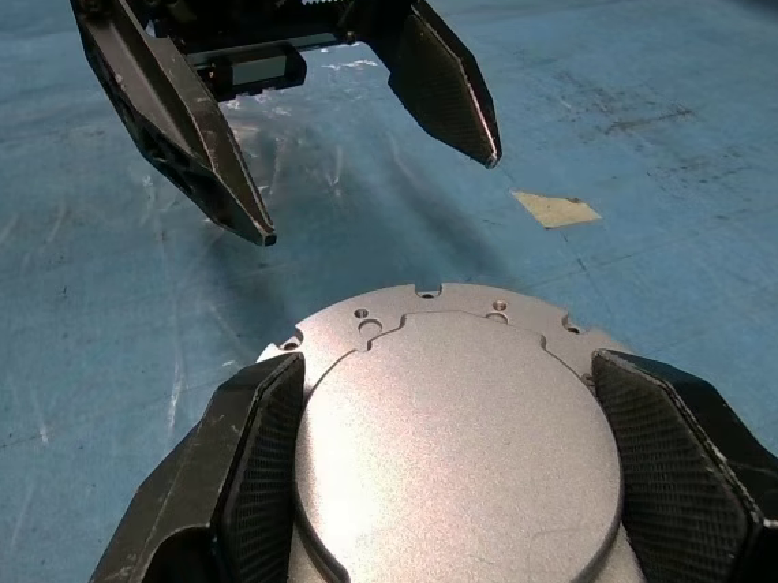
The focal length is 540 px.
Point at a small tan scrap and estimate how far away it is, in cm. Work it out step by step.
Position in the image: (557, 209)
Edge pixels: (524, 208), (599, 218)
Span in the image = sqrt((599 - 524)^2 + (218 - 208)^2) = 76 px
Real span: about 3.0 cm
Depth = focal length * real span / span in the image = 540 * 3.0 / 76 = 21.3 cm
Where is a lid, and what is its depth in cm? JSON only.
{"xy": [460, 468], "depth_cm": 8.4}
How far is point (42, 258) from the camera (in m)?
0.195
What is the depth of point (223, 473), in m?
0.066
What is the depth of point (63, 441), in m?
0.140
